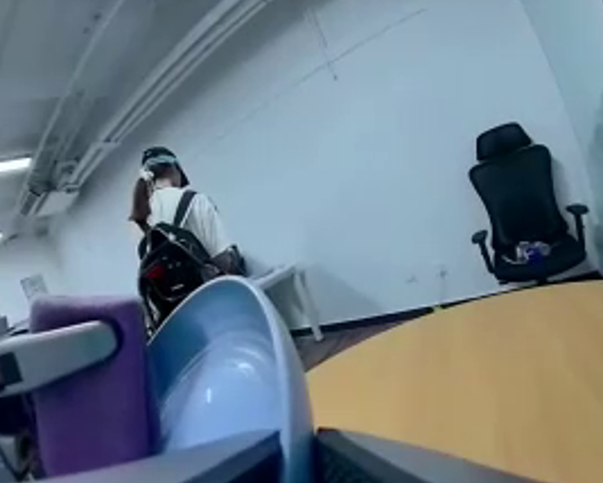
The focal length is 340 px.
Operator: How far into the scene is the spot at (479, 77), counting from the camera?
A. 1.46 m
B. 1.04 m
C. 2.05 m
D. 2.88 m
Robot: C
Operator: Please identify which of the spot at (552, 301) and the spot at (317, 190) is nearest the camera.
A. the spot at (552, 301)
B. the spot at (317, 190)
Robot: A
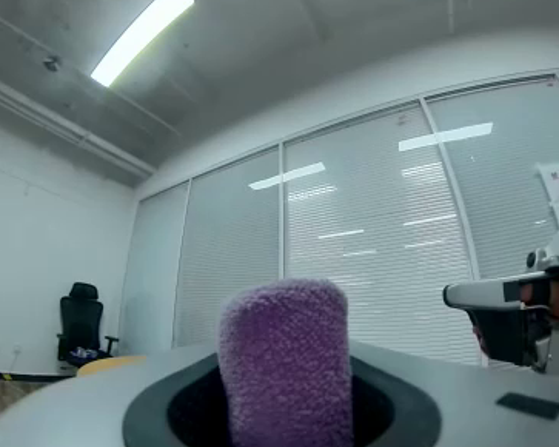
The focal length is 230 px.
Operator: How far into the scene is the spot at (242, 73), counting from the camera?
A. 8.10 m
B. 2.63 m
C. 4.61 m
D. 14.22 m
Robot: B
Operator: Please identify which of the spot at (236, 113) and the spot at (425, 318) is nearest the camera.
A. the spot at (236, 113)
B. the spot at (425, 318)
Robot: B
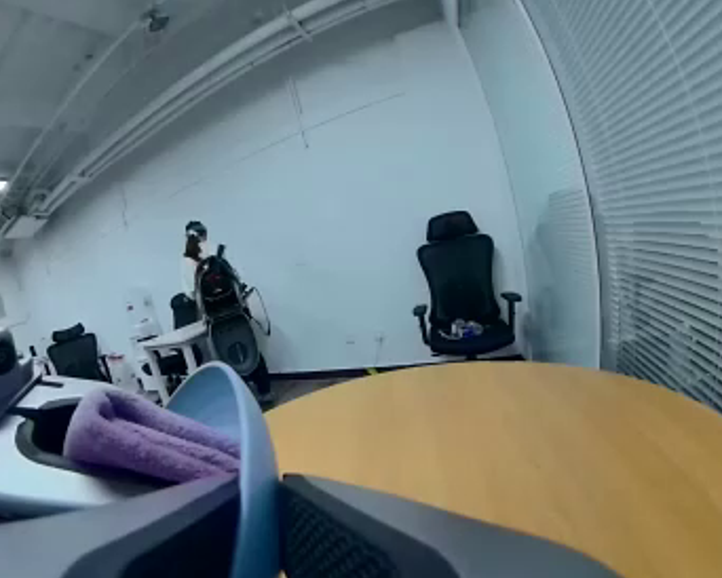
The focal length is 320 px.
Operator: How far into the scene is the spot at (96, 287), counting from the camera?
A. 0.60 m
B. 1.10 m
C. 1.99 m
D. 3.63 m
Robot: D
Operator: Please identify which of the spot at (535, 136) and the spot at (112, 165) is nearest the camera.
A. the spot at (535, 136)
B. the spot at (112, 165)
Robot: A
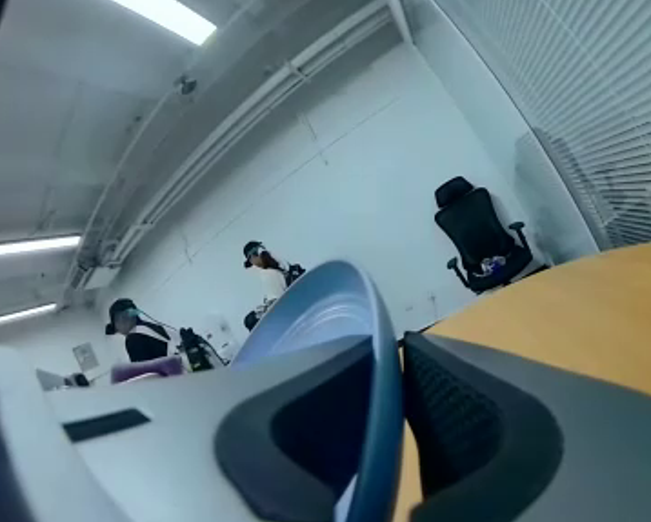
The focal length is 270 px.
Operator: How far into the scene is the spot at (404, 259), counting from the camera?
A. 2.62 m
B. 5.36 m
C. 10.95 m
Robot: A
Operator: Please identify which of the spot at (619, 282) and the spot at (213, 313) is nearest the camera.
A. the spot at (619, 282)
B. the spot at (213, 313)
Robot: A
